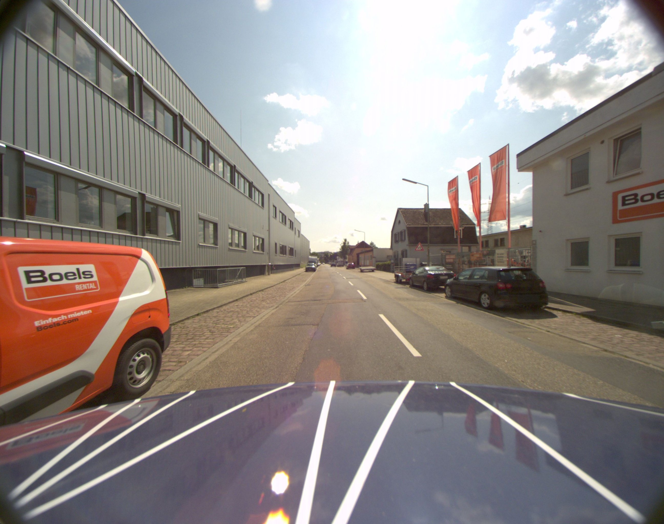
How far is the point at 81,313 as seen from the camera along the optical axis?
2.22 metres

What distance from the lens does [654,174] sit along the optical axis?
6.31 meters

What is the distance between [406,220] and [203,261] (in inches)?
1149

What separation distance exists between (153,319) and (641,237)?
38.3 ft

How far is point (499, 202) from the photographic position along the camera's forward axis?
13.2 meters

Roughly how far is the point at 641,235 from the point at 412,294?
281 inches

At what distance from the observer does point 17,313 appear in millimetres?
1778

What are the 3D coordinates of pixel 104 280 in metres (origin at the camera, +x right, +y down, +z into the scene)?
(-2.48, 0.17, 2.53)

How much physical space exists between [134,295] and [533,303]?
9.37 metres

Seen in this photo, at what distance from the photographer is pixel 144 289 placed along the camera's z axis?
3.03 meters

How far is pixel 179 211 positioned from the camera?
470 inches

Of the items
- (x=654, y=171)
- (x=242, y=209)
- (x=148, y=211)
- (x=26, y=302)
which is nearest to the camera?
(x=26, y=302)

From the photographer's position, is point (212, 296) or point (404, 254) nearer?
point (212, 296)

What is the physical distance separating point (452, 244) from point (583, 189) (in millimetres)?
27476

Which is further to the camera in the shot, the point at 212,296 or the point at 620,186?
the point at 212,296

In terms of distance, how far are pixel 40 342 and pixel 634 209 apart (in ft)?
40.2

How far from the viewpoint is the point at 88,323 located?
226 cm

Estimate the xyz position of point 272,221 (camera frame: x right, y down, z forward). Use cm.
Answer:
(-761, -544, 2947)

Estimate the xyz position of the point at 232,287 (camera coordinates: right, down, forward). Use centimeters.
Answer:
(-619, 144, 1433)

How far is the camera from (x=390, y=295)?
10.8 m

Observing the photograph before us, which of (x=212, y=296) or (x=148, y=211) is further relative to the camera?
(x=148, y=211)

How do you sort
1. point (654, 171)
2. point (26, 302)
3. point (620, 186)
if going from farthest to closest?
point (620, 186)
point (654, 171)
point (26, 302)

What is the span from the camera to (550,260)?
9474mm
